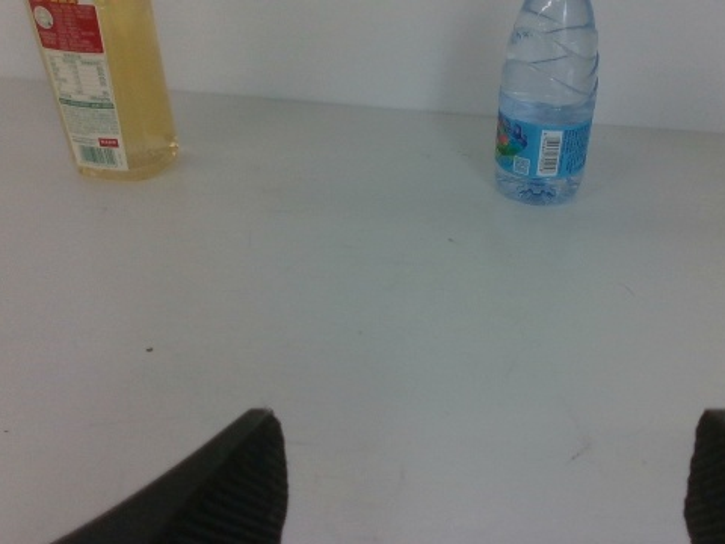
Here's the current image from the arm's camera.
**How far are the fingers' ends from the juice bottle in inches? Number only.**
16.5

